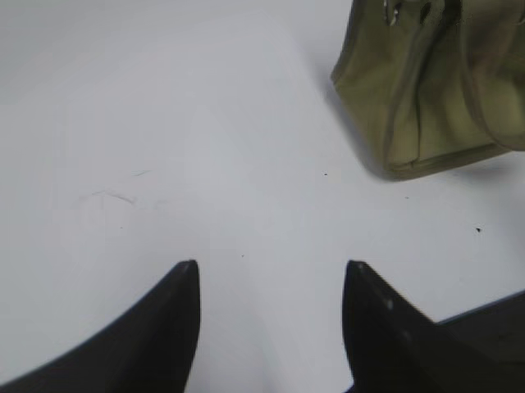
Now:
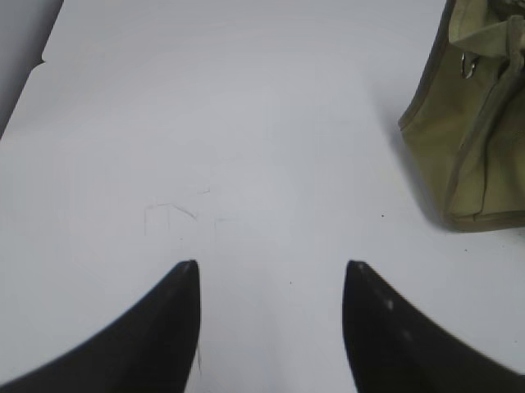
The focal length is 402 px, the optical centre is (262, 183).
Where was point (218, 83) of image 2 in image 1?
[138, 52]
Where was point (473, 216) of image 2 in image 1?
[411, 164]
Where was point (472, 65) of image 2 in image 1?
[395, 11]
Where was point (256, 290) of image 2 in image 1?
[207, 269]
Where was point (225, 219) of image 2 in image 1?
[166, 201]
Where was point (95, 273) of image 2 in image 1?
[29, 279]
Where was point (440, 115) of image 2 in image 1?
[370, 66]
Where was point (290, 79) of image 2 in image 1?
[216, 40]
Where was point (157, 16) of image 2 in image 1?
out of view
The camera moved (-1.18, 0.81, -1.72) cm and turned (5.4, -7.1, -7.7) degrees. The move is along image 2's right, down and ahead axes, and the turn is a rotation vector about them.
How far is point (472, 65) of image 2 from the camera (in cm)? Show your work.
Match in image 1: (395, 11)
Lens distortion: small
With the camera's turn undone = (395, 11) rotated by (-5.4, 7.1, 7.7) degrees = (467, 69)
Disparity in x = 467 − 472 = -5 px, too small to triangulate
Depth ≈ 33.5 cm
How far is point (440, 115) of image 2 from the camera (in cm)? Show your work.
Match in image 1: (370, 66)
Lens distortion: small
With the camera's turn undone = (370, 66) rotated by (-5.4, 7.1, 7.7) degrees = (435, 121)
Disparity in y = 121 − 115 = 6 px, too small to triangulate
Depth ≈ 41.8 cm
